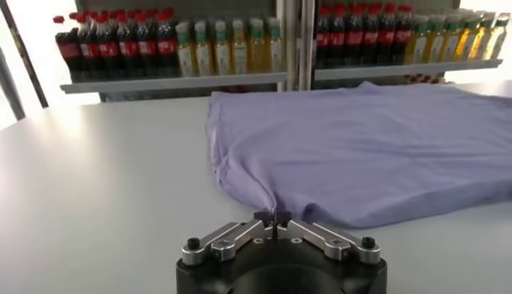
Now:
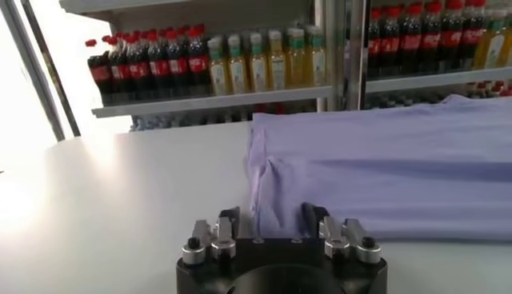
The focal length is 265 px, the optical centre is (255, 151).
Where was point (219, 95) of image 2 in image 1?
[186, 77]
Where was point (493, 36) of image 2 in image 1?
[418, 37]
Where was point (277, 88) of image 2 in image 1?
[239, 72]
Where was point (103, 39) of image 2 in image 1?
[71, 16]
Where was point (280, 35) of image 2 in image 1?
[242, 24]
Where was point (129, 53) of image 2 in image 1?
[98, 33]
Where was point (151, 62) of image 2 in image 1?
[121, 43]
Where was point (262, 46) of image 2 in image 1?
[225, 34]
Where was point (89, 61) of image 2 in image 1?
[57, 37]
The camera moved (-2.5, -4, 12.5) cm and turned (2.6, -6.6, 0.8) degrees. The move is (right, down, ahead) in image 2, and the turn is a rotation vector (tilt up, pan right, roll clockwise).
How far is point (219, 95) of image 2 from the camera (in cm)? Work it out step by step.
Match in image 1: (186, 77)
Lens distortion: small
Corrected for the turn = (186, 77) rotated by (-2.6, 6.6, -0.8) degrees = (217, 92)
Disparity in y = 92 − 95 = -3 px, too small to triangulate
Depth ≈ 98.0 cm
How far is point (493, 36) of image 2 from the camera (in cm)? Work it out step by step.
Match in image 1: (418, 37)
Lens distortion: small
Corrected for the turn = (418, 37) rotated by (-2.6, 6.6, -0.8) degrees = (458, 40)
Disparity in x = 458 − 493 = -35 px
Pixels from centre = 458 − 255 = 203 px
Depth = (focal length × move right − pixels from centre × move ahead) ÷ disparity = (265 × (-2.5) − 203 × 12.5) ÷ (-35) = (-662.5 − 2537.5) ÷ (-35) = -3200 ÷ (-35) = 91.4 cm
